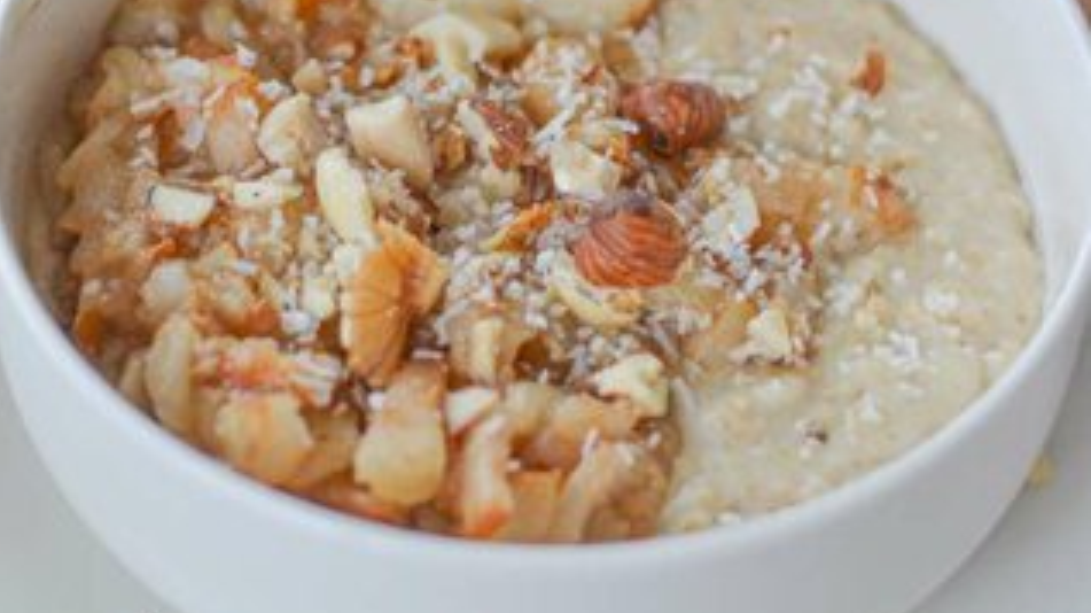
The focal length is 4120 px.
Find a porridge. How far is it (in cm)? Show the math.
Location: (531, 235)
Edge pixels: (43, 201), (1034, 270)
Size in pixels = √((1034 - 43)² + (270 - 201)²) = 993 px
Physical size ≈ 12.7 cm
Distance = focal length · physical size / size in pixels = 4120 · 12.7 / 993 = 52.7 cm
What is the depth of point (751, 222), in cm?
52.6
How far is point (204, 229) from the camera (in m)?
0.53
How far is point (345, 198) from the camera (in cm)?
52.0
